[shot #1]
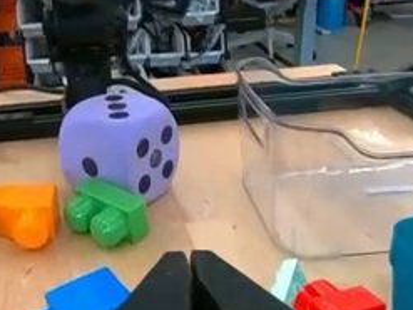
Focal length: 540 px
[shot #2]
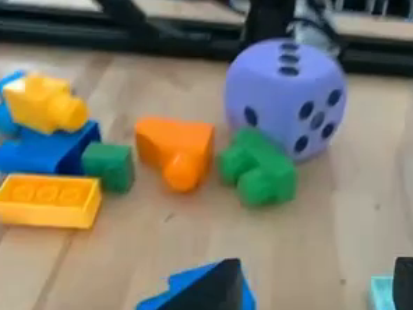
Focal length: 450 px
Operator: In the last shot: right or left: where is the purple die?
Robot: right
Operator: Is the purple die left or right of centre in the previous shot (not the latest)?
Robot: left
